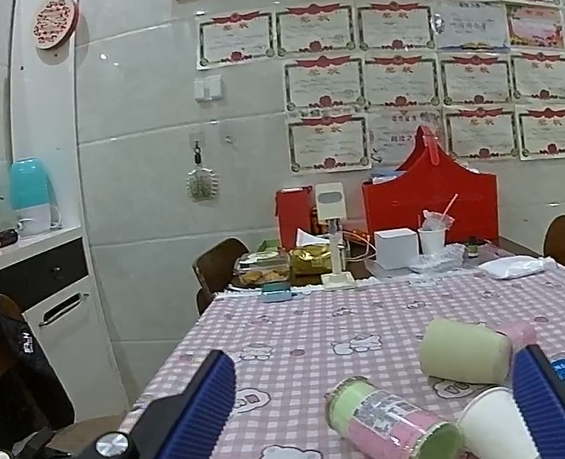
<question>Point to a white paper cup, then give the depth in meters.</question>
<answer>[501, 437], 0.31 m</answer>
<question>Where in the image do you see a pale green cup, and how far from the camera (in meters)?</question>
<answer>[462, 349], 0.48 m</answer>
